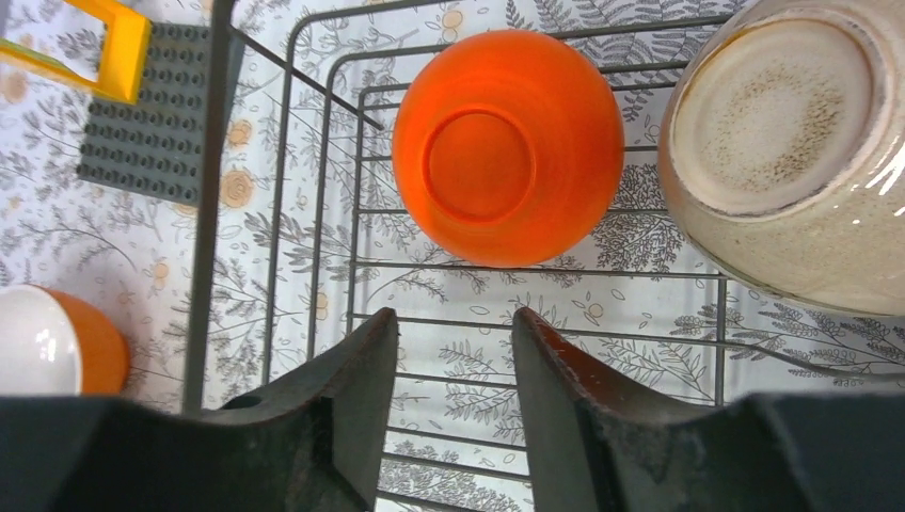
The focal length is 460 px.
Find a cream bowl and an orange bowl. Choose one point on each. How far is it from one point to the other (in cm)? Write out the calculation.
Cream bowl: at (780, 165), depth ≈ 12.9 cm
Orange bowl: at (507, 133), depth ≈ 17.6 cm
Gap in the image plane ≈ 7.5 cm
Depth gap = 17.6 - 12.9 = 4.7 cm
Total distance = sqrt(gap in the image plane^2 + depth gap^2) = sqrt(7.5^2 + 4.7^2) = 8.9 cm
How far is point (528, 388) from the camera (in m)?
0.120
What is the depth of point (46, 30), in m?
0.389
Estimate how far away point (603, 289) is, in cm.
24.7
